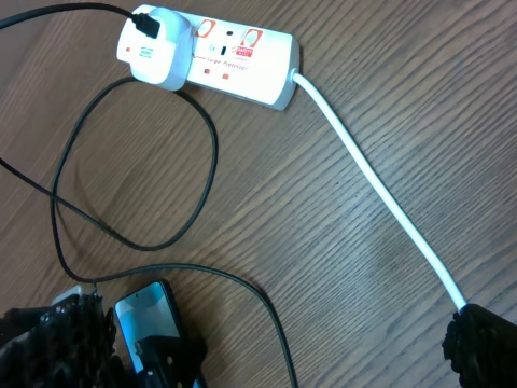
Would a 500 mm advance of the TCP along its approach vector fall short of the phone?
no
Work out how far left or right the phone is from the claw. Report lengths in mm. No need to be exact. Digits only. Count left as positive.
148
